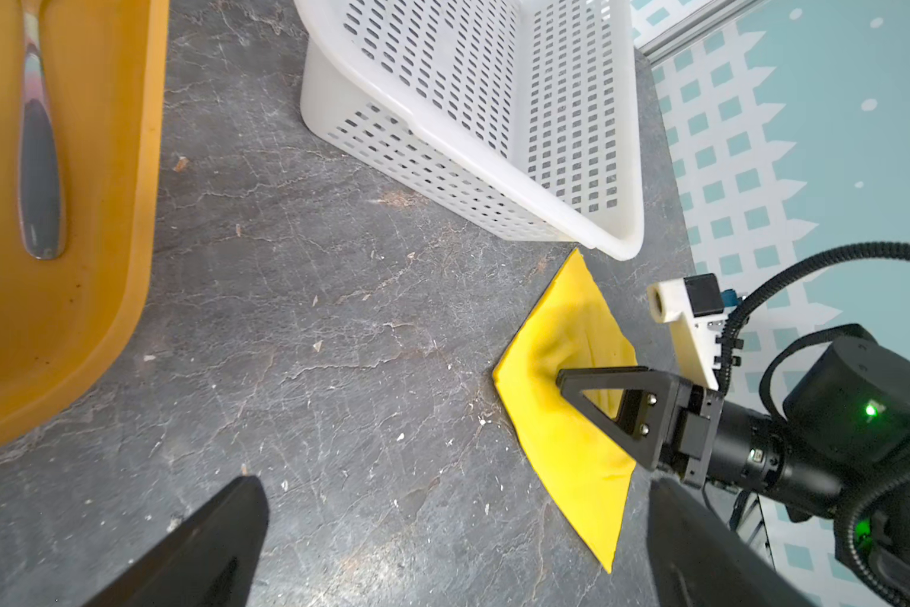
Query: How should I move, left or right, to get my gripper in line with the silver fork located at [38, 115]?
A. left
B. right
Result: A.
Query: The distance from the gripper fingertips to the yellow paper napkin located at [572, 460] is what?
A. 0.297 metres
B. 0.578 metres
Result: A.
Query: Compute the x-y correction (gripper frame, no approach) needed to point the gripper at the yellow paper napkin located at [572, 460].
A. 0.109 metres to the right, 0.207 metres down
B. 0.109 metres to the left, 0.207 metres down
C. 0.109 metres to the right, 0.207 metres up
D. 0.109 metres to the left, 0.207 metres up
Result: A.
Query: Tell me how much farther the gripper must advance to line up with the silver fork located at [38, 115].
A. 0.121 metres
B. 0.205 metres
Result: A.
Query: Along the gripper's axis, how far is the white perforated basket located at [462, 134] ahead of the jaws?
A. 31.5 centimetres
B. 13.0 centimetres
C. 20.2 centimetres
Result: B.
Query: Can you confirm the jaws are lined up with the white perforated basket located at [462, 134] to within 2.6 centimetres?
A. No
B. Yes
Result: A.
